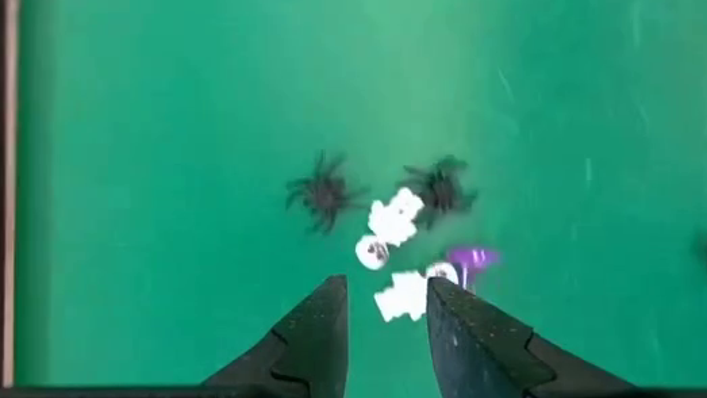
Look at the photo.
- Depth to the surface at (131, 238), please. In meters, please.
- ~0.176m
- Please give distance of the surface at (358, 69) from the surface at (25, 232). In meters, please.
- ~0.150m
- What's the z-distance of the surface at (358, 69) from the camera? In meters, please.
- ~0.186m
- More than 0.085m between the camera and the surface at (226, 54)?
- Yes
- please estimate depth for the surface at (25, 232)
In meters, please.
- ~0.171m
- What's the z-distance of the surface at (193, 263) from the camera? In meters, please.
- ~0.179m
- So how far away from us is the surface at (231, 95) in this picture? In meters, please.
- ~0.180m
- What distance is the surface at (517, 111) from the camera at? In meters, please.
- ~0.196m
